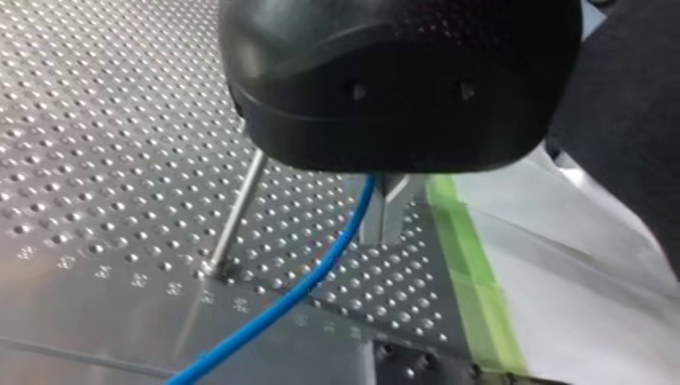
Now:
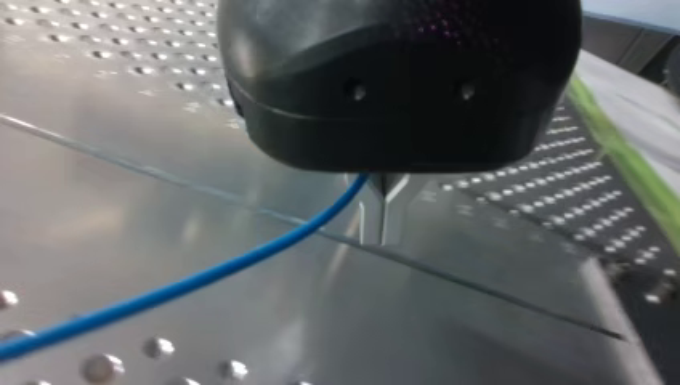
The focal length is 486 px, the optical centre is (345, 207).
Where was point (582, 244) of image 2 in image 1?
[370, 325]
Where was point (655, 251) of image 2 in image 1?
[439, 318]
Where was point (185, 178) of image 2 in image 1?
[10, 337]
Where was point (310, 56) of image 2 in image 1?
moved
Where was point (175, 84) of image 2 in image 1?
[12, 227]
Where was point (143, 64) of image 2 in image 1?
out of view
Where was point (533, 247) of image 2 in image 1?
[325, 340]
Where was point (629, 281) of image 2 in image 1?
[398, 361]
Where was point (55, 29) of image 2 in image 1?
out of view
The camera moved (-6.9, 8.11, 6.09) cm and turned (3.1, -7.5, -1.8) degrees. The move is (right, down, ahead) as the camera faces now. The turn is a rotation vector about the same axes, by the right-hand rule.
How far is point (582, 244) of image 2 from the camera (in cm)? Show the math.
Match in image 1: (370, 325)
Lens distortion: small
Without the rotation = (370, 325) rotated by (-3.1, 7.5, 1.8) degrees = (431, 357)
Disparity in x = 431 - 582 = -151 px
Pixels from centre = 431 - 345 = 86 px
Depth = (focal length * move right - pixels from centre * move ahead) / disparity = (486 * (-6.9) - 86 * 6.09) / (-151) = (-3353.4 - 523.74) / (-151) = -3877.14 / (-151) = 25.7 cm
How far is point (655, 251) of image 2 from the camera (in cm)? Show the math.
Match in image 1: (439, 318)
Lens distortion: small
Without the rotation = (439, 318) rotated by (-3.1, 7.5, 1.8) degrees = (505, 355)
Disparity in x = 505 - 655 = -150 px
Pixels from centre = 505 - 345 = 160 px
Depth = (focal length * move right - pixels from centre * move ahead) / disparity = (486 * (-6.9) - 160 * 6.09) / (-150) = (-3353.4 - 974.4) / (-150) = -4327.8 / (-150) = 28.9 cm
